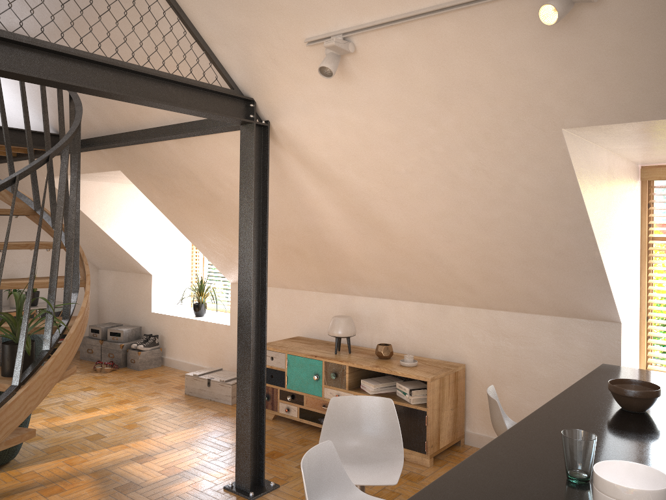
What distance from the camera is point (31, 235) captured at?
7.27 metres

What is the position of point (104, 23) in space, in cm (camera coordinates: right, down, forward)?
(-145, -129, 367)

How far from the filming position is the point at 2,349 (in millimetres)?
3049

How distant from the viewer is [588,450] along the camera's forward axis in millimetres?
1747

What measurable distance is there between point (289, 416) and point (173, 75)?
10.0ft

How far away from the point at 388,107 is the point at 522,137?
0.74 metres

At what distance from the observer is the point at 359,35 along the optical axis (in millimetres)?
2893

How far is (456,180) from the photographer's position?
3.44 metres

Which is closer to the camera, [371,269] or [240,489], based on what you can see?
[240,489]

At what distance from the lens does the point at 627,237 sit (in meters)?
3.99

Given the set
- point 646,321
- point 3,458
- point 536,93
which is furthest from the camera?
point 646,321

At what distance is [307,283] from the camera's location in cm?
547

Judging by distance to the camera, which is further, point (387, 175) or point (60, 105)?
point (60, 105)

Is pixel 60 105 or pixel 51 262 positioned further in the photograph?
pixel 60 105

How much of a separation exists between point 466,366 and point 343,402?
6.61ft

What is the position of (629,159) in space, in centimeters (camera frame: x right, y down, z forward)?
(206, -45, 399)

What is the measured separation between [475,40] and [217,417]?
3929 millimetres

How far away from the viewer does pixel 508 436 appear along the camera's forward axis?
7.10ft

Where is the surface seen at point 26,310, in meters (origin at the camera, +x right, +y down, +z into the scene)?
(-1.55, 0.43, 2.92)

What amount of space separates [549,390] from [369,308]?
1.65 meters

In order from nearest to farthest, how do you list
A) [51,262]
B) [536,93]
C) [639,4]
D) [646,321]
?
[639,4], [536,93], [51,262], [646,321]

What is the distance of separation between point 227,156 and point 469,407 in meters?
2.71

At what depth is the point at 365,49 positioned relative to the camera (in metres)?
2.95
